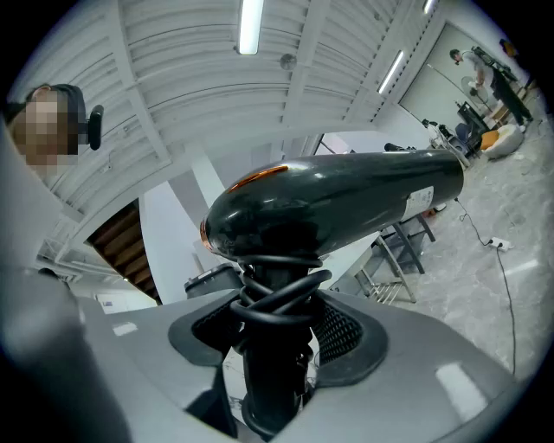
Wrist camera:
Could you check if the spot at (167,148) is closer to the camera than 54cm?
Nope
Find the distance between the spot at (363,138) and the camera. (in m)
3.990m
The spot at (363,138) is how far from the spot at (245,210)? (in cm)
614.0cm
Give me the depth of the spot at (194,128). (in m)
1.322m
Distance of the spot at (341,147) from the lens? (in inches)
201.2in
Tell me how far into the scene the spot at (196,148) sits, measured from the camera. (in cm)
142.5cm
